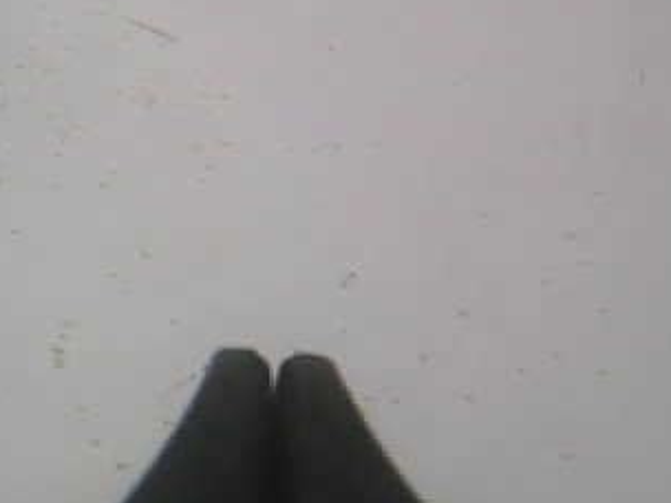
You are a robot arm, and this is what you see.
Q1. Need the camera-distance difference: the point at (168, 20) minus the point at (334, 345). Round it. Write numbers in words.
A1. Fourteen centimetres.

Q2. How much distance separates the camera from the point at (367, 31)? Round it. Write numbers in words.
A2. Forty-six centimetres.

Q3. From where this photo was taken, how far away is the point at (526, 151)? Round it. Write numbers in words.
A3. Thirty-nine centimetres.

Q4. how far away is the point at (257, 100) from the camera in this shot
Round it. Write numbers in words.
A4. Forty-two centimetres.

Q5. How far is the point at (20, 329) from me, looking through this camera? Round it. Write numbers in words.
A5. Thirty-four centimetres.

Q6. Could you estimate how far the point at (614, 268) is from the camera? Round it. Write numbers in words.
A6. Thirty-five centimetres.

